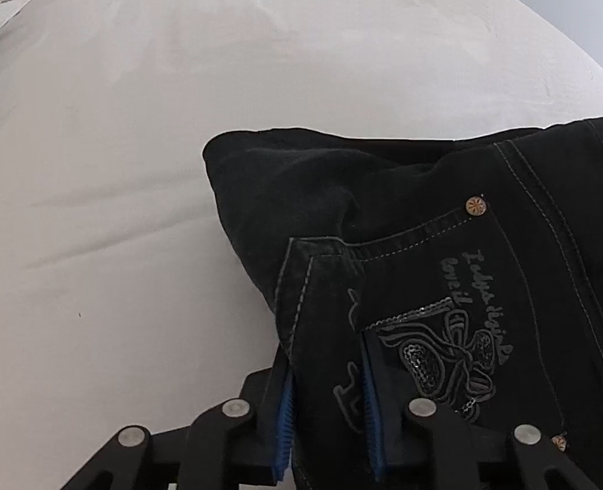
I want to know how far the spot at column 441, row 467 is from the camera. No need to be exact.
6 centimetres

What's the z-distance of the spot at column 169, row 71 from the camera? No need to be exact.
34 centimetres

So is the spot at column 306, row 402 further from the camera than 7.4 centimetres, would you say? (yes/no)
yes

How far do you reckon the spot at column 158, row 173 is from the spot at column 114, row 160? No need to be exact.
5 centimetres

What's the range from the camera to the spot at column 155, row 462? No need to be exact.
6 centimetres

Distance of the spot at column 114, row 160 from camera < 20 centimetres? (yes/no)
no

